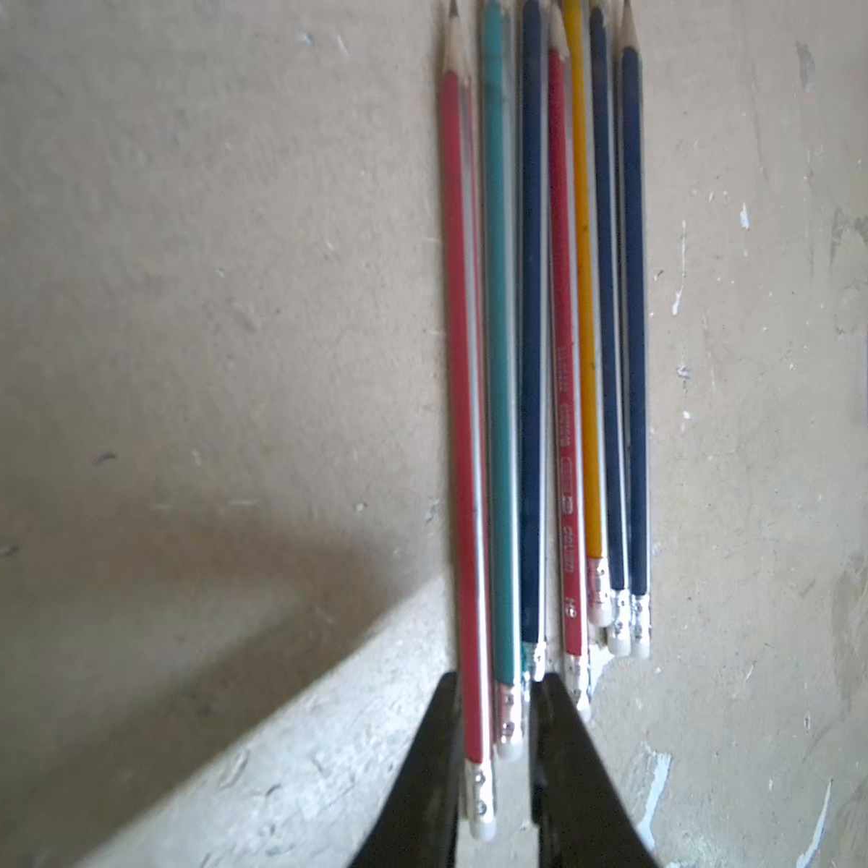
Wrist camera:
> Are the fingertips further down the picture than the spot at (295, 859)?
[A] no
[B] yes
[A]
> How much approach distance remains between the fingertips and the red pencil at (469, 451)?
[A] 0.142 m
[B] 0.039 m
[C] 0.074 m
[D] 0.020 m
[B]
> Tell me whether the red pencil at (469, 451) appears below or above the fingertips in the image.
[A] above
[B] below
[A]
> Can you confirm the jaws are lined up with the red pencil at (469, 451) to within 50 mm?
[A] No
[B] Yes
[B]
